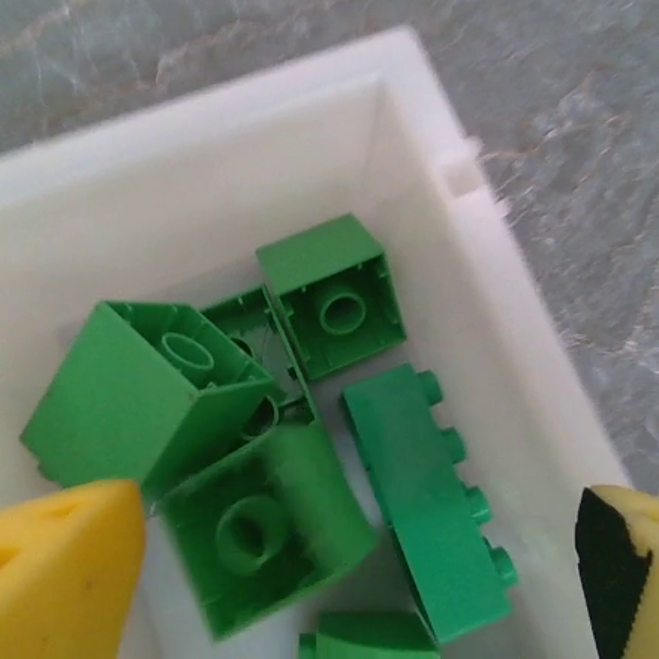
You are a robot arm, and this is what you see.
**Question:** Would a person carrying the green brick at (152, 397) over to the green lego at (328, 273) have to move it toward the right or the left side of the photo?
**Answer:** right

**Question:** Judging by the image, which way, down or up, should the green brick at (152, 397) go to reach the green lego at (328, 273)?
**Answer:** up

